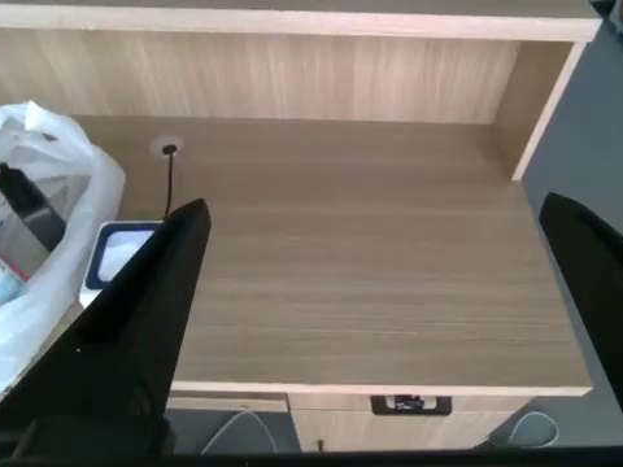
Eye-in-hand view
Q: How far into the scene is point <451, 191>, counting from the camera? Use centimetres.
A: 66.9 cm from the camera.
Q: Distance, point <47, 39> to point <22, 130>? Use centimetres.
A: Best guess: 17.0 cm.
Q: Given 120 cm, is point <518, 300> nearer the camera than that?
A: yes
